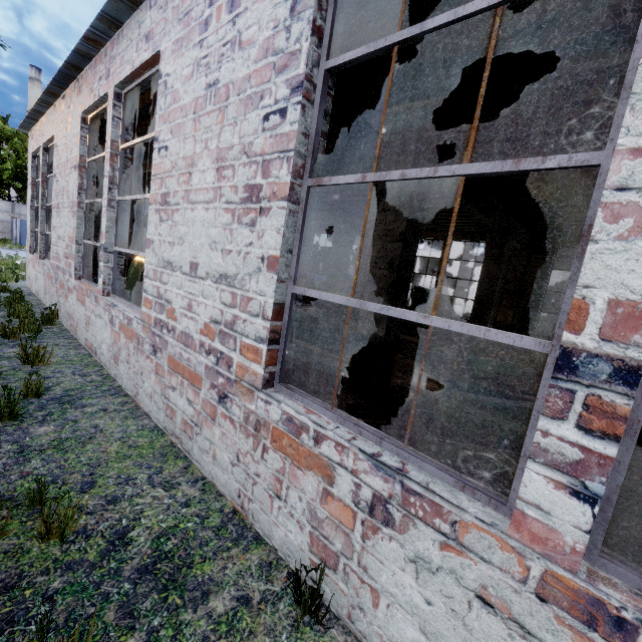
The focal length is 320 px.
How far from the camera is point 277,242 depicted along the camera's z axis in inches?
92.8

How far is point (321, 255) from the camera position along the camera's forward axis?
63438 millimetres

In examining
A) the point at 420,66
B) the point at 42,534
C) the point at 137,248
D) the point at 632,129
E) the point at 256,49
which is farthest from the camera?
the point at 137,248

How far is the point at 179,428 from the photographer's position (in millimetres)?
3441

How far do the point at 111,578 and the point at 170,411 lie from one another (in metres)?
1.72

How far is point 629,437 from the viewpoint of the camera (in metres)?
1.21

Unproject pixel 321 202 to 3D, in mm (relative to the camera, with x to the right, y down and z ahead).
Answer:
(19, -4502, 12156)

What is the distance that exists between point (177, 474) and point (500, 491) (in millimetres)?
2836

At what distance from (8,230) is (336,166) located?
121 feet

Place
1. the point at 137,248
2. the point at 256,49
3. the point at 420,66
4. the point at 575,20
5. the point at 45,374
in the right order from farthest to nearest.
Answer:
1. the point at 137,248
2. the point at 45,374
3. the point at 420,66
4. the point at 575,20
5. the point at 256,49

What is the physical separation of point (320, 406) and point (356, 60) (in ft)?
7.52

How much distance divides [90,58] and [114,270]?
370 cm

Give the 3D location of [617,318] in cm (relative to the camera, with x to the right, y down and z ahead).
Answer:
(106, -1, 114)

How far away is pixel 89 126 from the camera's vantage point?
6.17 m

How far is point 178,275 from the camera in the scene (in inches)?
135

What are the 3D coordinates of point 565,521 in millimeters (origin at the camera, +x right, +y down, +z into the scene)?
(947, 776, 1245)

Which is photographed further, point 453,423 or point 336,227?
point 336,227

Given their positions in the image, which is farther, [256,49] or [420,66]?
[420,66]

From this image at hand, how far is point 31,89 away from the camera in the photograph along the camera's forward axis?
48906 mm

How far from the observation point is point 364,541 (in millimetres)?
1866

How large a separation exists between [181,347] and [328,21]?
3027mm

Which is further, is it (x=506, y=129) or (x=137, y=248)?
(x=137, y=248)

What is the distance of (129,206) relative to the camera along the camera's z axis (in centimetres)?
1277
